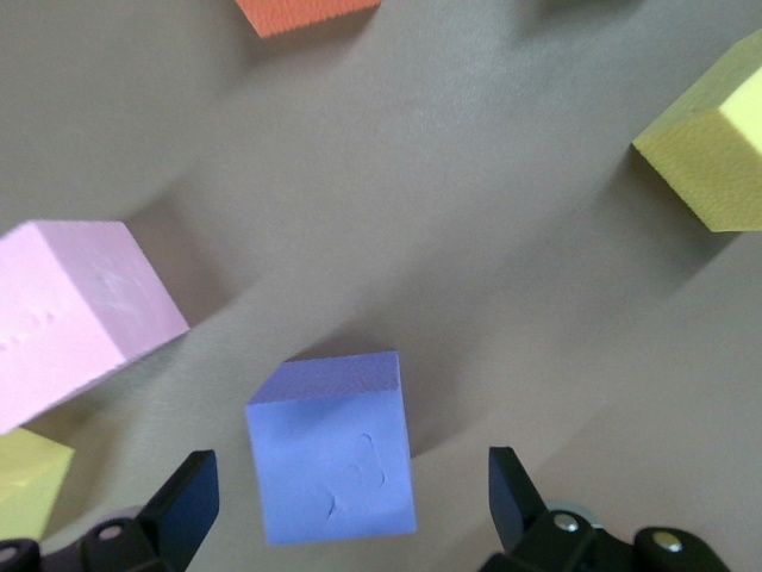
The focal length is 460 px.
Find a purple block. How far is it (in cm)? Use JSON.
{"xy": [86, 306], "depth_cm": 17.2}
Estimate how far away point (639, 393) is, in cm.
23.3
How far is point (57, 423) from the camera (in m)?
0.242
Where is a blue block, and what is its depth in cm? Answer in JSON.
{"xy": [326, 417], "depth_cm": 16.8}
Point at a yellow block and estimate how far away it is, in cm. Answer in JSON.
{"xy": [703, 143], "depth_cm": 18.0}
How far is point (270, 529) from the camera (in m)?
0.168
